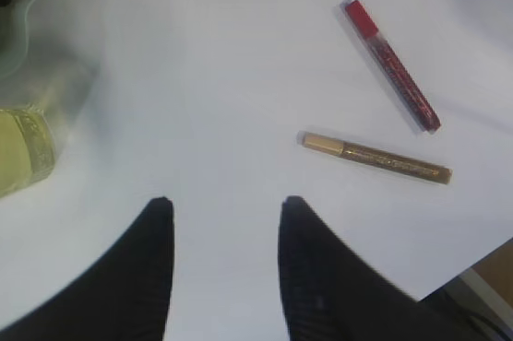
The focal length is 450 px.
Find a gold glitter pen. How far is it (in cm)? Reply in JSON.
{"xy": [350, 151], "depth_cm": 37.7}
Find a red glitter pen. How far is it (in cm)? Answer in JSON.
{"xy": [380, 50], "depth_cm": 38.1}
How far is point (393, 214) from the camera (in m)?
0.389
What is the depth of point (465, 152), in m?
0.394
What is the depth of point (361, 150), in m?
0.379
